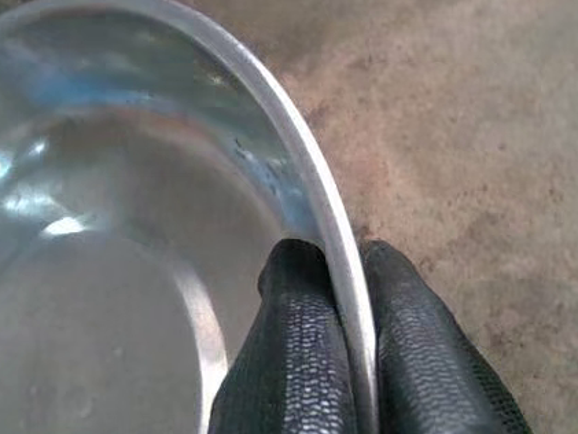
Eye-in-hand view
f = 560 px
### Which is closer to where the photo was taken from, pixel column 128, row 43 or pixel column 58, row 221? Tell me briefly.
It looks like pixel column 128, row 43 is nearer.

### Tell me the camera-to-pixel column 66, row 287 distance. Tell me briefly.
Around 147 mm.

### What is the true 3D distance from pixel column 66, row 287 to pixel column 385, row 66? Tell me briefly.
Close to 100 mm.

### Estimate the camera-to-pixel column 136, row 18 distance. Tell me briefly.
Somewhere near 115 mm.

